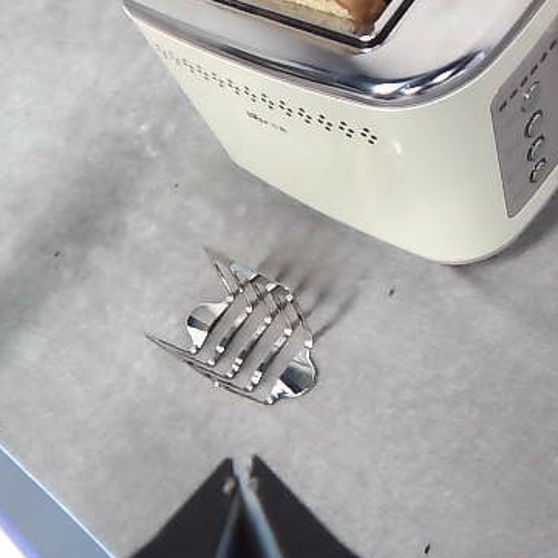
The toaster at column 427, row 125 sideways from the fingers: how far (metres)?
Right: 0.083 metres

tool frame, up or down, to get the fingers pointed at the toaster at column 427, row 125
Up

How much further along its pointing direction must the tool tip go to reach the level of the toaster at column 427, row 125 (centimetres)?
Approx. 22.5 centimetres

